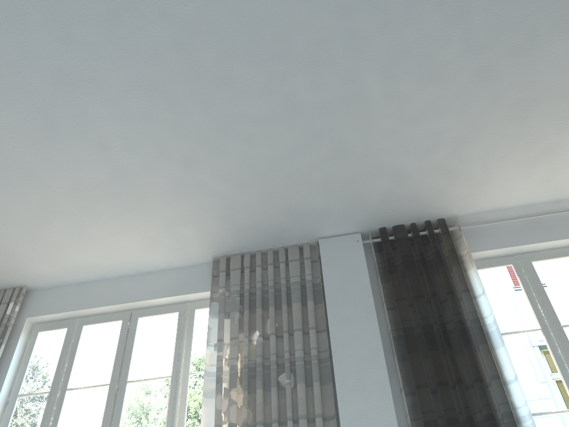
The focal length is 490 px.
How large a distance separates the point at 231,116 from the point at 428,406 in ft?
7.70

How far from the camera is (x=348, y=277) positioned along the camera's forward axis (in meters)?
4.06

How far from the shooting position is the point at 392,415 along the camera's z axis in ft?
10.7

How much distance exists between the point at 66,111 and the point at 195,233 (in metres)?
1.46

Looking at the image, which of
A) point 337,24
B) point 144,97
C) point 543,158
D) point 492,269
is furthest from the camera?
point 492,269

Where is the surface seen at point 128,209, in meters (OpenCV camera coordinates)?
(-1.27, -0.08, 4.01)

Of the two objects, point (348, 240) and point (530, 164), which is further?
point (348, 240)

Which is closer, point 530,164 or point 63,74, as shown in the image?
point 63,74

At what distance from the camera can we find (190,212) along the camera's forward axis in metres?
4.07

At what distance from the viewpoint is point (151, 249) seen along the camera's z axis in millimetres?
4408

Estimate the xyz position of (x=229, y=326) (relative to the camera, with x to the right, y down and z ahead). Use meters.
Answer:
(-0.46, 0.88, 4.07)

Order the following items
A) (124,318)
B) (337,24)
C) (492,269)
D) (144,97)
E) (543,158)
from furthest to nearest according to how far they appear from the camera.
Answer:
(124,318) > (492,269) > (543,158) > (144,97) > (337,24)

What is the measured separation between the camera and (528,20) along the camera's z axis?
2958 millimetres

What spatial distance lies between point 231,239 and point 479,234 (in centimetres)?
215

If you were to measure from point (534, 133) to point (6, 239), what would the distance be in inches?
171

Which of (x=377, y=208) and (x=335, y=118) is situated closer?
(x=335, y=118)

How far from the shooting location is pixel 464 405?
3221 mm

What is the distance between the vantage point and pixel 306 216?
4164mm

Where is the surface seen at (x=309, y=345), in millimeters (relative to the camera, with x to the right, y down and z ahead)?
(192, 975, 3820)

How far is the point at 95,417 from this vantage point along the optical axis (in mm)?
3904

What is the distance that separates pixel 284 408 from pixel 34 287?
110 inches

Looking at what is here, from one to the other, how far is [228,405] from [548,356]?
235 cm

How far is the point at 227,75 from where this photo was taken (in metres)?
3.14
